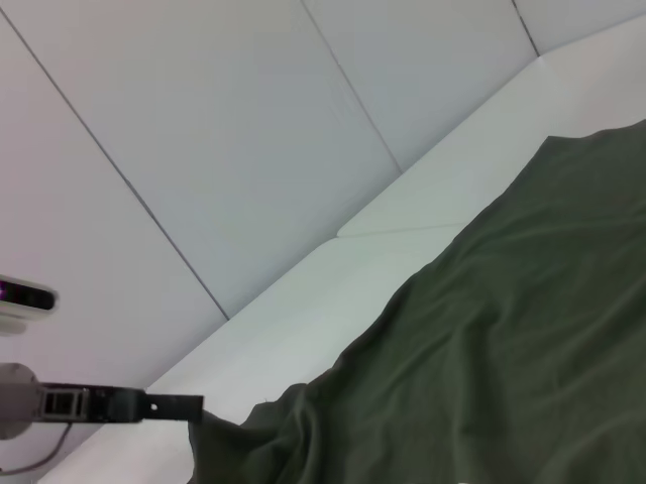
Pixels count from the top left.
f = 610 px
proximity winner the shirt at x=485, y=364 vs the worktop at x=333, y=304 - the shirt
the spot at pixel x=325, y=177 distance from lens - 98.0 centimeters
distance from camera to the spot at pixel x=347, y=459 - 39.8 centimeters
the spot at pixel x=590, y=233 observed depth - 49.4 centimeters
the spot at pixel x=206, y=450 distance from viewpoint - 45.4 centimeters
